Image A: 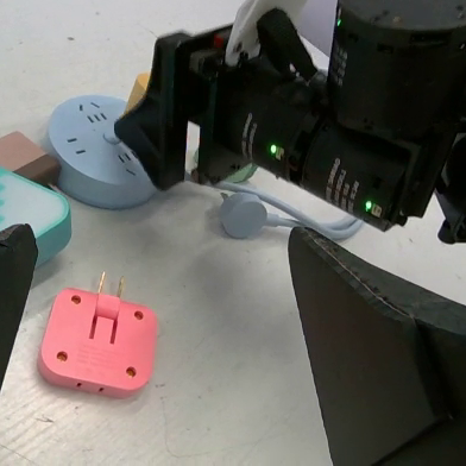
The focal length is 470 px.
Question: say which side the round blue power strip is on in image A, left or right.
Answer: left

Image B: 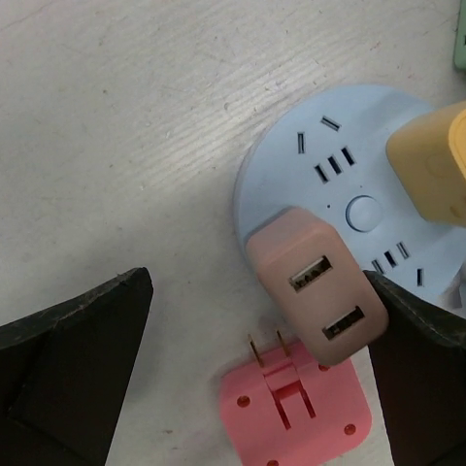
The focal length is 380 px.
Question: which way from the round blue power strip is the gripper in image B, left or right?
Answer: left

